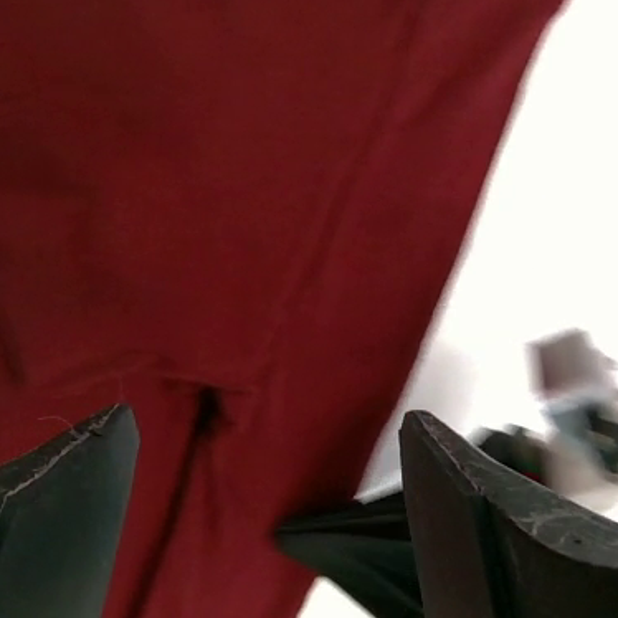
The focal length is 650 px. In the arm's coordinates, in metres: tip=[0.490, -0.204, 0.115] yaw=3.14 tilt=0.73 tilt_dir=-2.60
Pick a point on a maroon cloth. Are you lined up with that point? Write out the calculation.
Maroon cloth: pixel (180, 177)
Spot straight below the gripper: (111, 295)
Offset right in the picture ≈ 0.027 m
Offset up in the picture ≈ 0.034 m
Picture right, in the arm's axes = (cos(yaw), sin(yaw)) = (cos(3.14), sin(3.14)) = (-1.000, 0.002)
Picture up, in the arm's axes = (-sin(yaw), cos(yaw)) = (-0.002, -1.000)
Move = offset right × picture right + offset up × picture up = 0.027 × (-1.000, 0.002) + 0.034 × (-0.002, -1.000) = (-0.027, -0.034) m
Target = tip + move = (0.490, -0.204) + (-0.027, -0.034) = (0.463, -0.238) m
Length of the move = √((-0.027)² + (-0.034)²) = 0.043 m
Lined up (within 0.02 m)? 0.043 ≥ 0.02, so no
